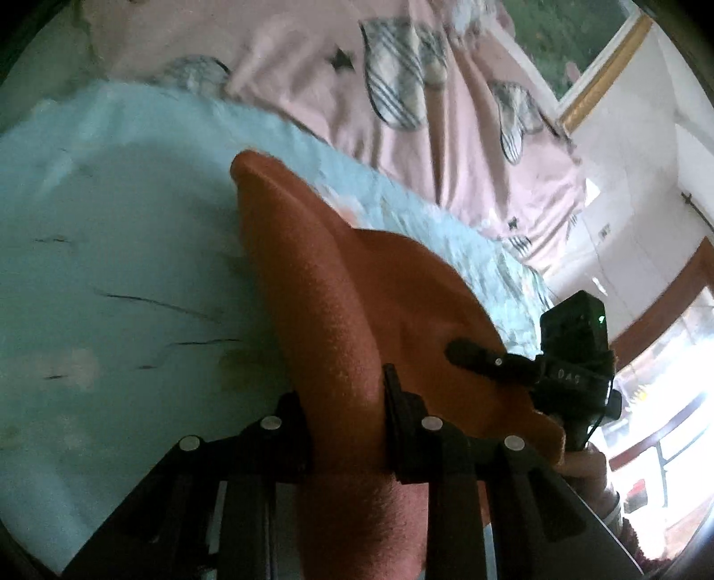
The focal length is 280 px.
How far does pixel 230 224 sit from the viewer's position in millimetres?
231

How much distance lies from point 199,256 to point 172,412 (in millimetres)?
125

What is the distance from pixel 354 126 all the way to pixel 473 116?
0.247 meters

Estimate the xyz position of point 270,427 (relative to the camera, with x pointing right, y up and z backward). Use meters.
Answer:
(-0.025, -0.040, -0.077)

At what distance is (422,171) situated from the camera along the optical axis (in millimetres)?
476

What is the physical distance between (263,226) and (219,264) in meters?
0.097

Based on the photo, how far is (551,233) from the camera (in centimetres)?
69.1

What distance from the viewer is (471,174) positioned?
1.659ft

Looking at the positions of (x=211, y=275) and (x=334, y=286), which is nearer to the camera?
(x=334, y=286)

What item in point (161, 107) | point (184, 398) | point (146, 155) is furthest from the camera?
point (161, 107)

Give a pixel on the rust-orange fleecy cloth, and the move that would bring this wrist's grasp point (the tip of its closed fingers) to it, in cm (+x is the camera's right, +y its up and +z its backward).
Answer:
[340, 339], offset (-0.4, 2.0, 3.1)

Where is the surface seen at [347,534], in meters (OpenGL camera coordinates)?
(-0.001, -0.075, -0.064)

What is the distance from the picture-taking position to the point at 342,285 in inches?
4.59

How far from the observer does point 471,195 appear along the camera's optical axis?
0.541 metres

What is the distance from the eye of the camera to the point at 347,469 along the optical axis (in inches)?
2.99

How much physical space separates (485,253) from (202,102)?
0.632 meters

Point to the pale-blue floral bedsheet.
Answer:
(111, 276)

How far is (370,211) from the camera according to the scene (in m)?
0.394

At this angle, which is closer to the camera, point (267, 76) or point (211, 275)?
point (211, 275)
